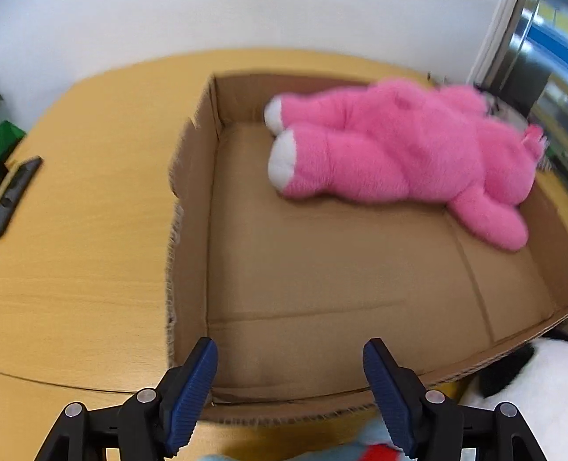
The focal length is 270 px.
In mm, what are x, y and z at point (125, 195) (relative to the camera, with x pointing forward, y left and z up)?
(278, 184, 47)

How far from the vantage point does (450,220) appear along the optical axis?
0.288 metres

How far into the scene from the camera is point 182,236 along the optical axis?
0.578 ft

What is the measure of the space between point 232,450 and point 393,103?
13.57 inches

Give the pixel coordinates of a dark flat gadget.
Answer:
(12,198)

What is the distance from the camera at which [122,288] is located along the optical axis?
0.695ft

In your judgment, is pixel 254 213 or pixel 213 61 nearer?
pixel 254 213

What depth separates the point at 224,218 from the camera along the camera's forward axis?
10.09 inches

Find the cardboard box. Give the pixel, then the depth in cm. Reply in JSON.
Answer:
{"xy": [188, 231], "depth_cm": 19.2}

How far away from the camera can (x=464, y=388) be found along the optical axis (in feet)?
0.565

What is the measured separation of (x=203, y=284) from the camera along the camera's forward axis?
204mm

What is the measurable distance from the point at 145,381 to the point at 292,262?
160 millimetres

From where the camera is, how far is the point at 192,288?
177 millimetres

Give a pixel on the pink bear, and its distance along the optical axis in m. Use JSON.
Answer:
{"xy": [400, 156], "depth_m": 0.251}

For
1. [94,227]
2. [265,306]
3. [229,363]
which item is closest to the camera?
[229,363]

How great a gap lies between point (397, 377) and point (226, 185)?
24.8cm

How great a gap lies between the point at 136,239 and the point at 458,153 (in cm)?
34.8

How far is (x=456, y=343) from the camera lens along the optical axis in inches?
7.71

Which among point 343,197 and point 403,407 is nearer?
point 403,407

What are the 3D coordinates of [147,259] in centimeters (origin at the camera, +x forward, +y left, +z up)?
(23.1, 12.8, -2.4)
